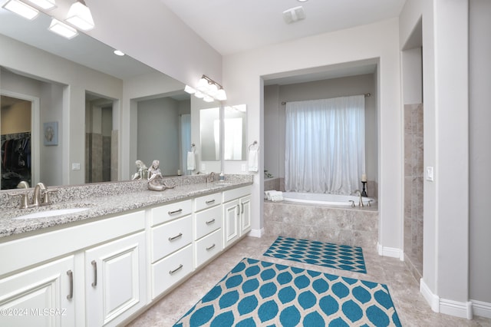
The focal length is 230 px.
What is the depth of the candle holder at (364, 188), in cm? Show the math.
Endpoints: (363, 181), (364, 197)
True size ≈ 26.7 cm
Size in the image = √((364 − 363)² + (197 − 181)²) = 16 px
Distance from the camera = focal length × true size ÷ size in the image = 230 × 26.7 ÷ 16 = 383.8 cm
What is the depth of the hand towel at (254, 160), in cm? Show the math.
Endpoints: (253, 149), (253, 172)
True size ≈ 31.8 cm
Size in the image = 172 − 149 = 23 px
Distance from the camera = focal length × true size ÷ size in the image = 230 × 31.8 ÷ 23 = 318.0 cm
